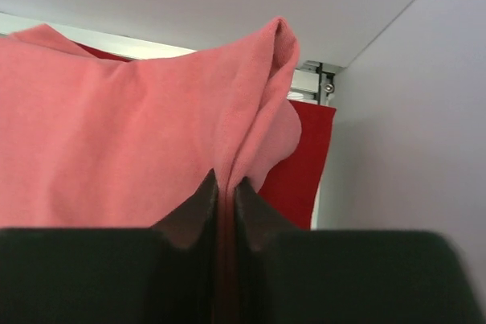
Operator: does the pink cloth at x=87, y=141 fall within 64 mm of gripper tips
Answer yes or no.
Robot: no
